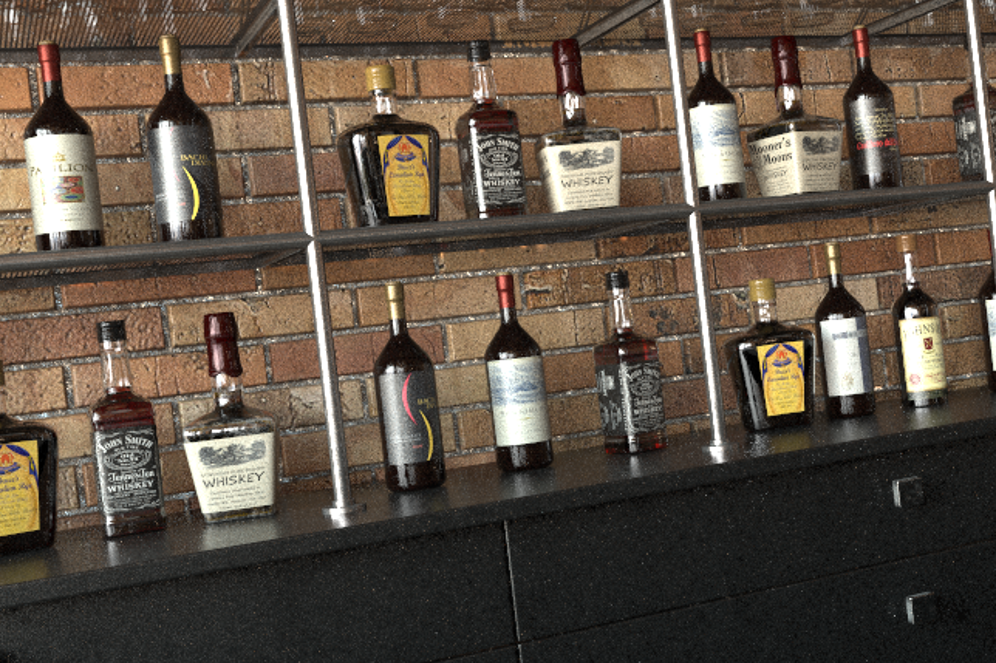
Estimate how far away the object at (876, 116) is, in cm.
236.2
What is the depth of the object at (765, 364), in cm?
224.9
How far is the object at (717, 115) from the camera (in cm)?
223.2
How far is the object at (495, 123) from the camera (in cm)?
205.7
